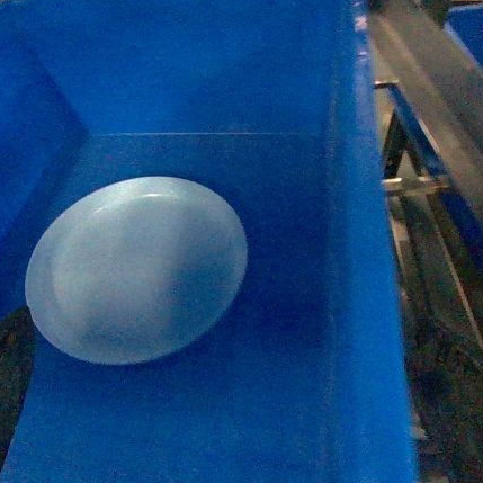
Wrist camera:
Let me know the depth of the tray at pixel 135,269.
39.7 cm
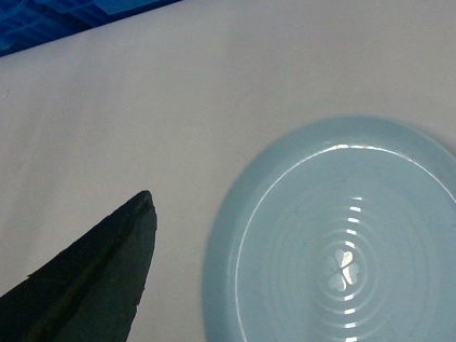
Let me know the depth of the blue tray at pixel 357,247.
25.5 cm
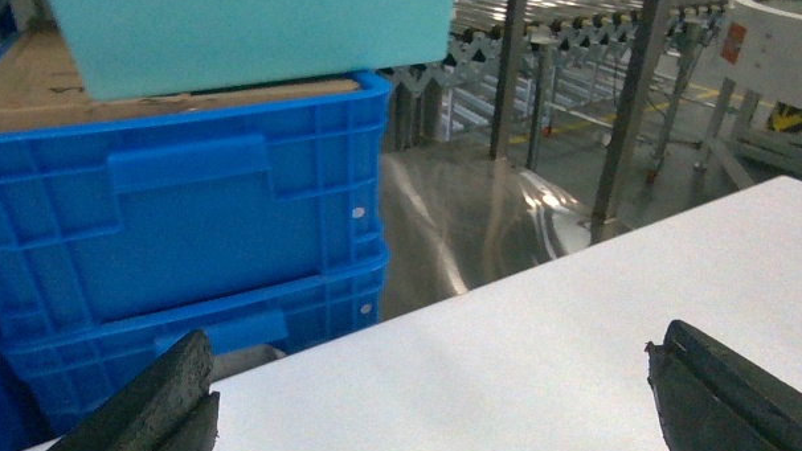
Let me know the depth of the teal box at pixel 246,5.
43.6 cm
